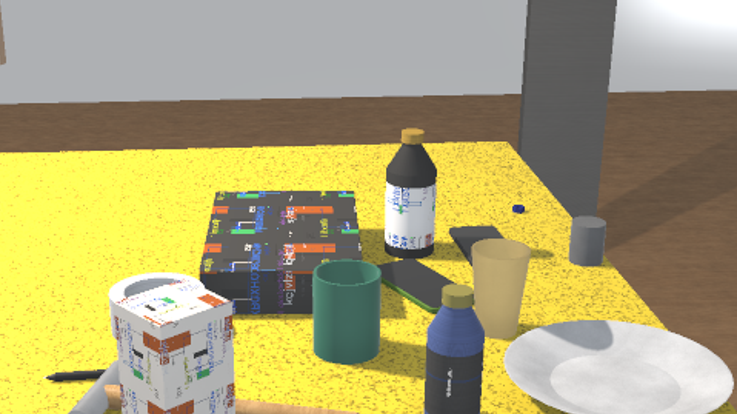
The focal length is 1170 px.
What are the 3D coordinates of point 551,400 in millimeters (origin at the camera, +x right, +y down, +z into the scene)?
(186, 197, 1179)

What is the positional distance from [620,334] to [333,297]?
336 millimetres

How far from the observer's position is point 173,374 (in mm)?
954

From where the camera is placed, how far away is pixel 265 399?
1.20m

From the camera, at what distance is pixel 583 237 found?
1.55 m

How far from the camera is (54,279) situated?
4.896 ft

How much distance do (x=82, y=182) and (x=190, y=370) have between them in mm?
962

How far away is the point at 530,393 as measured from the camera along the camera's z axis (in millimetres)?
1177

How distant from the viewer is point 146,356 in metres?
0.96

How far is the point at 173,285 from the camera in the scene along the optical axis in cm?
100.9

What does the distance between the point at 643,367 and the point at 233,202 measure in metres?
0.62

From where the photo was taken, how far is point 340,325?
1.27 metres

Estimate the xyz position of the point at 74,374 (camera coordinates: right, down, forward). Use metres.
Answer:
(-0.312, 0.178, 1.231)

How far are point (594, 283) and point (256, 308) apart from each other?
44.0cm
